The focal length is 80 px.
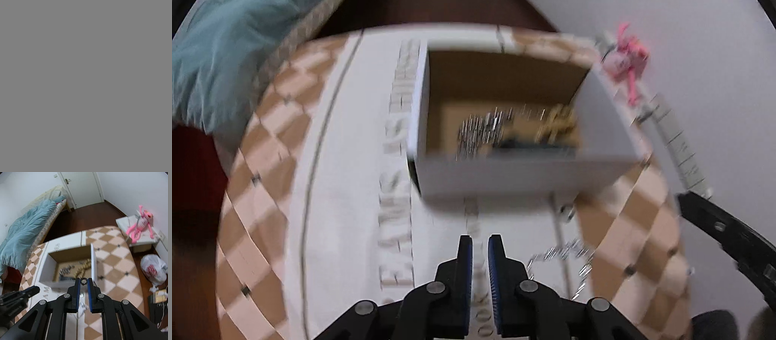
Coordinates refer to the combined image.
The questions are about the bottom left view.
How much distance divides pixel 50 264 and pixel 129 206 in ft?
3.960

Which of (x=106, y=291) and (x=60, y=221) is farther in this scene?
(x=60, y=221)

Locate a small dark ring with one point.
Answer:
[83,280]

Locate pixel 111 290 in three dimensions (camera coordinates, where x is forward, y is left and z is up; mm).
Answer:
(209, -80, -102)

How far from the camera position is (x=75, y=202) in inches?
77.39

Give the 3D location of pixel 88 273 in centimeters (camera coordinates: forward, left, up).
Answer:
(26.6, -1.6, -5.8)

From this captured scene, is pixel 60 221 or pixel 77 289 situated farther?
pixel 60 221

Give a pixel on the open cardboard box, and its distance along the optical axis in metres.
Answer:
(93, 261), 0.206 metres

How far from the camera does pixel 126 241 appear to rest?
1.351 ft

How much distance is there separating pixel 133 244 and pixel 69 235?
20.10 inches

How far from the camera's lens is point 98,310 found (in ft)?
0.195

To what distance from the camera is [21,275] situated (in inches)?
18.66

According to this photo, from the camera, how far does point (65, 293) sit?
24.7 cm

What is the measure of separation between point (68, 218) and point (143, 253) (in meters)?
1.728

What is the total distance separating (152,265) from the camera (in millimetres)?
440

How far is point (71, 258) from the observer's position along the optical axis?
0.310m

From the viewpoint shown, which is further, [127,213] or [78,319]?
[127,213]

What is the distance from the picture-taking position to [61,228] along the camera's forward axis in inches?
60.86

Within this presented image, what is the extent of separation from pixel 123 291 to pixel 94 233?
11.79 inches
